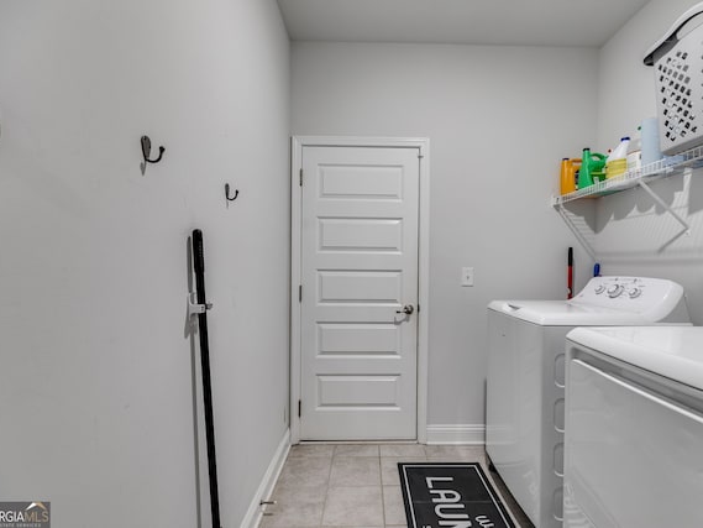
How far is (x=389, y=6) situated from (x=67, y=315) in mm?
2266

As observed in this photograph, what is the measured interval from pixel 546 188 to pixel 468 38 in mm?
1105

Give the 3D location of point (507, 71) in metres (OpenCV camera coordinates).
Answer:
(1.05, -1.29, 2.55)

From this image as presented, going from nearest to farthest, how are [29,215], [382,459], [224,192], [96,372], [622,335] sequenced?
[29,215] < [96,372] < [622,335] < [224,192] < [382,459]

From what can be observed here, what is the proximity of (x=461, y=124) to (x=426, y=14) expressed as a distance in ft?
2.25

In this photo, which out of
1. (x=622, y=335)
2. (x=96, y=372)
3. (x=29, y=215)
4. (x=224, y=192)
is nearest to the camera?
(x=29, y=215)

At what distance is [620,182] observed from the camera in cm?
190

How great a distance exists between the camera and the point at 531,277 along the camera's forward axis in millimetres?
2549

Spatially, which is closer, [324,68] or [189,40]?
[189,40]

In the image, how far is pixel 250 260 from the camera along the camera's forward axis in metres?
1.77

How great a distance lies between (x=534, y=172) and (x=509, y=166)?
0.56 feet

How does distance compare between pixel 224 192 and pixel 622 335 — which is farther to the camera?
pixel 224 192

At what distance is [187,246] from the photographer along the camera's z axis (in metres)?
1.16

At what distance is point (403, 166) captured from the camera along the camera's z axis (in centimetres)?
258

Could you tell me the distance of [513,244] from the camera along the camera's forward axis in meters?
2.56

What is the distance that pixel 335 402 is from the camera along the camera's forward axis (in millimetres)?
2627

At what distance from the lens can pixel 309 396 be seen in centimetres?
263

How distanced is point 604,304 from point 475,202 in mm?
1004

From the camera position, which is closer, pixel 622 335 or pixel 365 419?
pixel 622 335

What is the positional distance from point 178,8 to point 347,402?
2298 mm

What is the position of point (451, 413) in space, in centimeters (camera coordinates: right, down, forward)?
(68, 101, 258)

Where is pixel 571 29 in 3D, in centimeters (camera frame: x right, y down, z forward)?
(136, -145, 233)

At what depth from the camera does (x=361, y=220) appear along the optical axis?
260 cm
